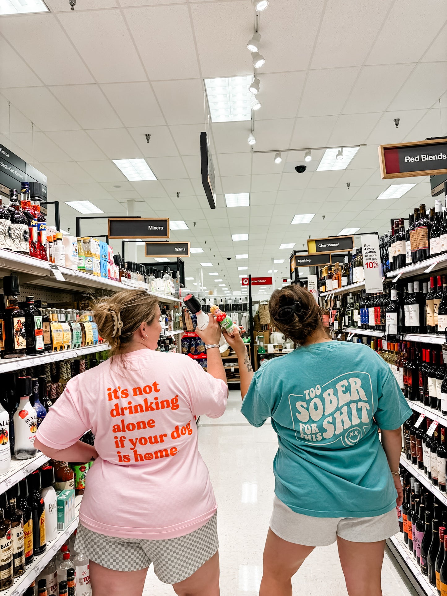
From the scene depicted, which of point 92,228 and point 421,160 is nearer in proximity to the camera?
point 421,160

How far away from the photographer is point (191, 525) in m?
1.38

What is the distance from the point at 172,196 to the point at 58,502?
759 cm

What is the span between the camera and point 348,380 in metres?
1.51

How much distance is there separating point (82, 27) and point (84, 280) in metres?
3.03

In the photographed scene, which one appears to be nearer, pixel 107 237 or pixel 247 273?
pixel 107 237

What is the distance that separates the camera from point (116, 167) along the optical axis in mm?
7215

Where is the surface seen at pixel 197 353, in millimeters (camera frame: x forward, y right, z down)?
(7371, -501, 1050)

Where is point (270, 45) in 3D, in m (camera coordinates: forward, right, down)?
(4.27, 0.52, -2.79)

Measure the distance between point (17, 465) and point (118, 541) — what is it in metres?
0.62

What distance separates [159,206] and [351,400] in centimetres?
863

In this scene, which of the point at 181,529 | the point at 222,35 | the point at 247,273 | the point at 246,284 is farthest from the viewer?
the point at 247,273

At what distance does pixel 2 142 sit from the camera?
20.0ft

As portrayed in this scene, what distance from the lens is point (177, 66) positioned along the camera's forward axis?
4559 millimetres

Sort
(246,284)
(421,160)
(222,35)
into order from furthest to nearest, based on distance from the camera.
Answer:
(246,284) → (222,35) → (421,160)

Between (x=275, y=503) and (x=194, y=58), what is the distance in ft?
15.1

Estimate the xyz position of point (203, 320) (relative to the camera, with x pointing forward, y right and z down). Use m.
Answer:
(1.91, -0.10, 0.11)

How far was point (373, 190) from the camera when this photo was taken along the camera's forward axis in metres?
8.97

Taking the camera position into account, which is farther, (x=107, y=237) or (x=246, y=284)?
(x=246, y=284)

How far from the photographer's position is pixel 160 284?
539 centimetres

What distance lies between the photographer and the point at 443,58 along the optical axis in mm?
4574

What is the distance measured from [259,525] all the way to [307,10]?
15.6 ft

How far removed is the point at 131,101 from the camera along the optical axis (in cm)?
524
